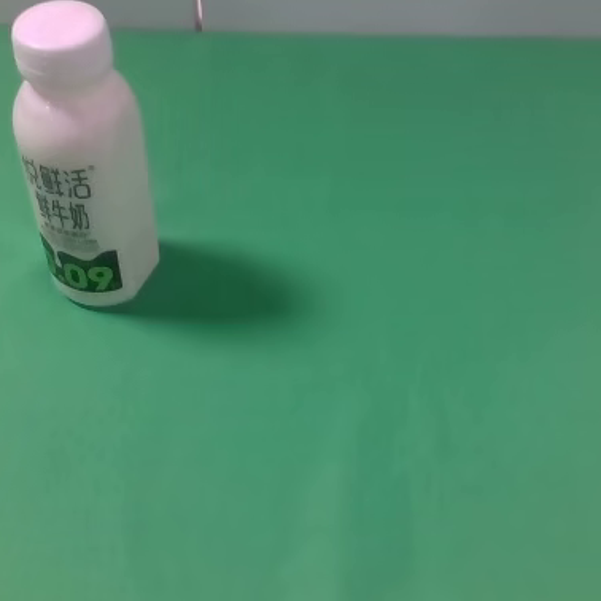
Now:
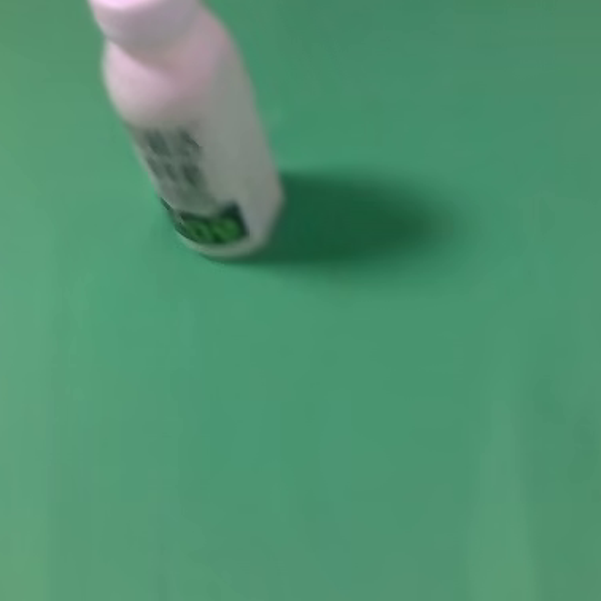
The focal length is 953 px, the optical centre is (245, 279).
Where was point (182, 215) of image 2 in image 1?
[60, 257]
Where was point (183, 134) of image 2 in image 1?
[77, 176]
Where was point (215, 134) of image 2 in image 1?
[107, 181]
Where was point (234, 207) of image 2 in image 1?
[113, 256]
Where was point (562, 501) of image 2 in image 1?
[371, 553]
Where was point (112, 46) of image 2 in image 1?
[25, 86]
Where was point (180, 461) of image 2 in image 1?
[21, 484]
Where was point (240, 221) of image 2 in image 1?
[116, 271]
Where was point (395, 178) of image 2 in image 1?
[263, 260]
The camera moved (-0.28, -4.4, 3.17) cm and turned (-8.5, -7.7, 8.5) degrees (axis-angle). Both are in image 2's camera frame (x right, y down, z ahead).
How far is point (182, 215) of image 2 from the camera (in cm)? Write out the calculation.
Same point in image 1: (60, 257)
Lens distortion: small
Without the rotation = (60, 257) rotated by (8.5, 7.7, -8.5) degrees = (177, 134)
Parallax in y = 134 - 215 = -81 px
Pixels from centre = 134 - 279 = -145 px
Depth = (focal length × move down - pixels from centre × move ahead) / parallax = (953 × (-4.4) - (-145) × 3.17) / (-81) = (-4193.2 - (-459.65)) / (-81) = -3733.55 / (-81) = 46.1 cm
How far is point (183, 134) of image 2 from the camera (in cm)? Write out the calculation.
Same point in image 1: (77, 176)
Lens distortion: small
Without the rotation = (77, 176) rotated by (8.5, 7.7, -8.5) degrees = (180, 50)
Parallax in y = 50 - 134 = -84 px
Pixels from centre = 50 - 279 = -229 px
Depth = (focal length × move down - pixels from centre × move ahead) / parallax = (953 × (-4.4) - (-229) × 3.17) / (-84) = (-4193.2 - (-725.93)) / (-84) = -3467.27 / (-84) = 41.3 cm
